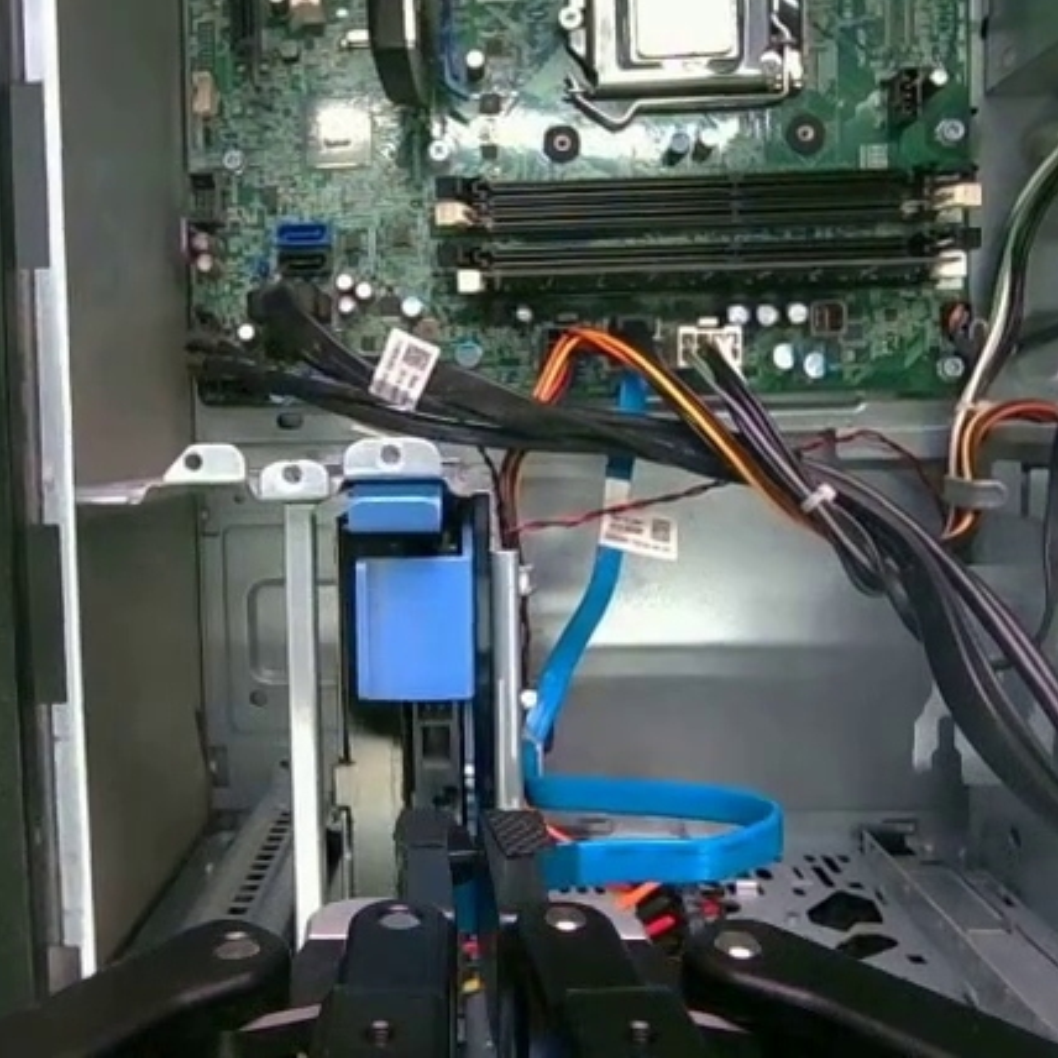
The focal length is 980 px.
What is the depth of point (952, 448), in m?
0.29
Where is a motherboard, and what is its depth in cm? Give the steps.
Location: (503, 107)
Edge pixels: (189, 133), (972, 133)
Apparent size = 972 − 189 = 783 px
Actual size ≈ 24.5 cm
Distance = focal length × actual size / apparent size = 980 × 24.5 / 783 = 30.7 cm
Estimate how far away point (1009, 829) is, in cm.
29.1
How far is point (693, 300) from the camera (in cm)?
30.2
